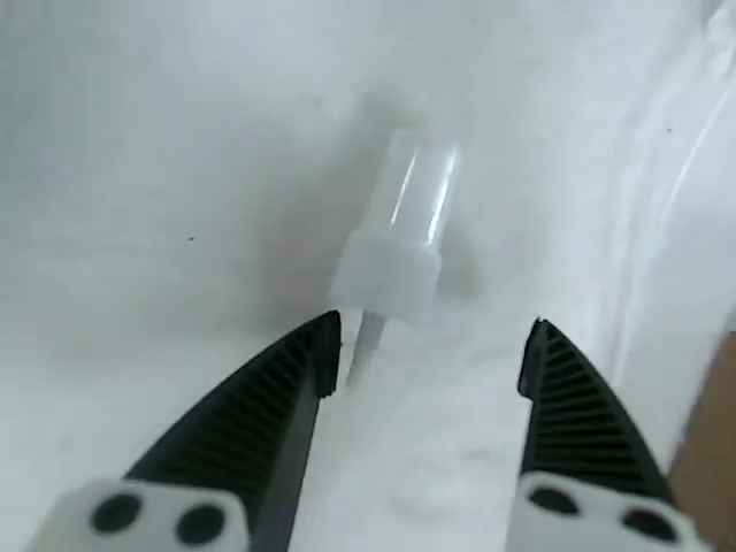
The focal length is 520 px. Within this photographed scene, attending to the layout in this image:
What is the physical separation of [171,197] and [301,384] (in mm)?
58

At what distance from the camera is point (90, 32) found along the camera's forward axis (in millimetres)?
123

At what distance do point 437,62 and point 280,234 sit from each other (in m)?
0.07

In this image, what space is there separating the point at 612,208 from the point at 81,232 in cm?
14.8

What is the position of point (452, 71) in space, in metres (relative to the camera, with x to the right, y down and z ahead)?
(0.021, -0.058, 0.146)

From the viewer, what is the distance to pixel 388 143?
5.59 inches

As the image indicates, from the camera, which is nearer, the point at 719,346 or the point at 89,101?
the point at 89,101

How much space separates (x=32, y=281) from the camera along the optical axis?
0.12 m

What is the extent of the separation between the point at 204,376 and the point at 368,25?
4.03 inches

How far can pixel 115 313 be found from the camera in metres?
0.13

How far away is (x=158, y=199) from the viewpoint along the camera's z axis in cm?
12.8

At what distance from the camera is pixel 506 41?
0.493 feet

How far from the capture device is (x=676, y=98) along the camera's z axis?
16.5 centimetres

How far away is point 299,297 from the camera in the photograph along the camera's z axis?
138 mm

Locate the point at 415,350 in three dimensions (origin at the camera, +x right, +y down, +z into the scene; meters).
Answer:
(0.010, 0.021, 0.147)

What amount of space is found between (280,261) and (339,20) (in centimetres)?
6.6

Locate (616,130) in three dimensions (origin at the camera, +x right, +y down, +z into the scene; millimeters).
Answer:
(73, -45, 160)

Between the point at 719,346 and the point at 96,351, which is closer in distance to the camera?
the point at 96,351

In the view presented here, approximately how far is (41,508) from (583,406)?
0.416 feet

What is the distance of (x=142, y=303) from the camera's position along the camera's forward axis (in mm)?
128
